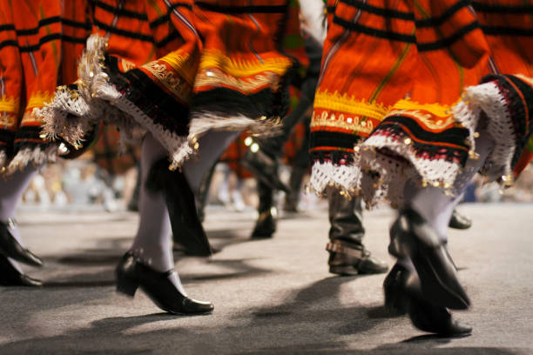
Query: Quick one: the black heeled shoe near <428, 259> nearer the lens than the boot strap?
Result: yes
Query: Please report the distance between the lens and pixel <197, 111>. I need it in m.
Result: 1.79
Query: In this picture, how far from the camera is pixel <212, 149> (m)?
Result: 1.98
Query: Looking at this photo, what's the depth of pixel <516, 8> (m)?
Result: 1.74
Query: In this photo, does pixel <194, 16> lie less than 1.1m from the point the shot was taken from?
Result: no
